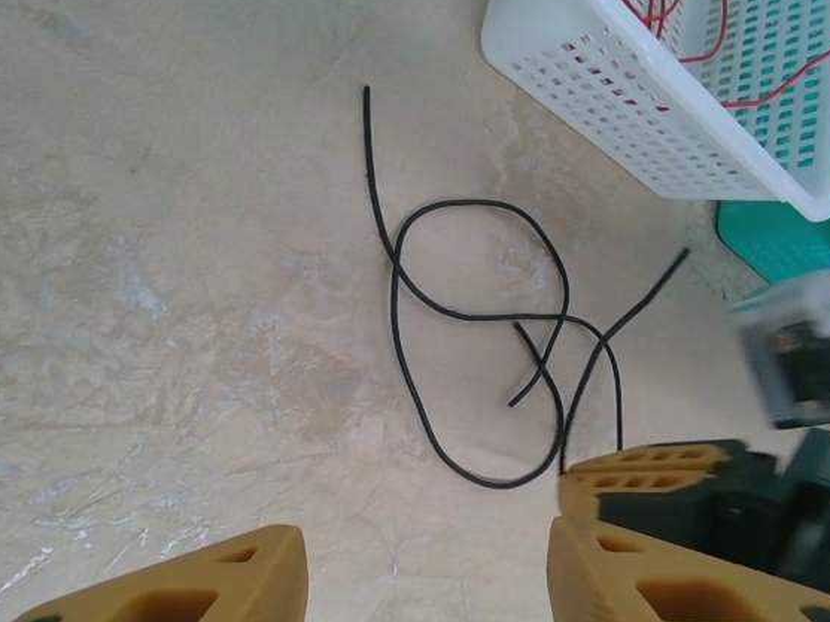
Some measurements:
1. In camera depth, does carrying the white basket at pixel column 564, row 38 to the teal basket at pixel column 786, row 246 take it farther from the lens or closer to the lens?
farther
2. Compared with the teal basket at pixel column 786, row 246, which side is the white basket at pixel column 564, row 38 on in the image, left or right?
left
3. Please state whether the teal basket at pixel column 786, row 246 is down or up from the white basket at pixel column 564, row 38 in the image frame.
down
